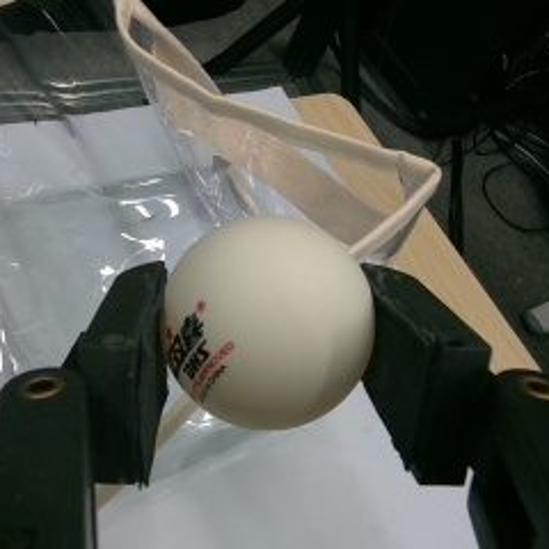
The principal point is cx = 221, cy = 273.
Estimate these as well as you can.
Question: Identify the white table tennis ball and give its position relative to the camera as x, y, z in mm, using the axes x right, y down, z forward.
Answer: (7, 9, 80)

